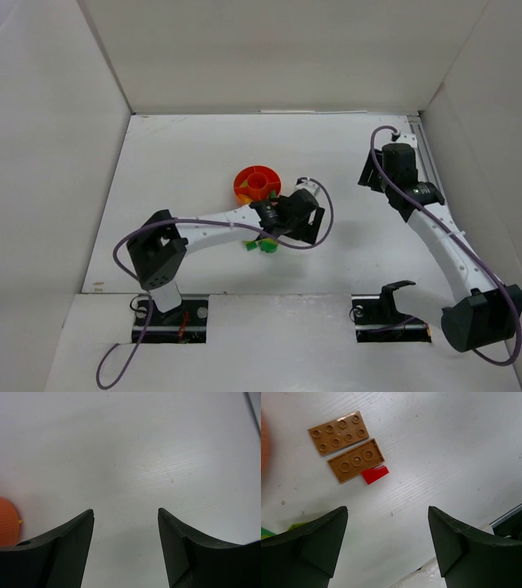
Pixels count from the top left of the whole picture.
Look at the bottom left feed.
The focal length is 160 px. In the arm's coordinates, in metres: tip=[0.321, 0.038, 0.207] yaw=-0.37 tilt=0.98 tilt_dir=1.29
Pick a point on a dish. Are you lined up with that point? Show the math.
Dish: at (7, 521)
Spot straight below the gripper: (140, 509)
Gap right in the picture ≈ -0.259 m
Gap up in the picture ≈ -0.023 m
Picture right, in the arm's axes = (cos(yaw), sin(yaw)) = (cos(-0.37), sin(-0.37)) = (0.932, -0.362)
Picture up, in the arm's axes = (-sin(yaw), cos(yaw)) = (0.362, 0.932)
Move = gap right × picture right + gap up × picture up = -0.259 × (0.932, -0.362) + (-0.023) × (0.362, 0.932) = (-0.250, 0.072) m
Target = tip + move = (0.321, 0.038) + (-0.250, 0.072) = (0.071, 0.110) m
Length of the move = √((-0.250)² + 0.072²) = 0.260 m
Lined up (within 0.02 m)? 0.260 ≥ 0.02, so no
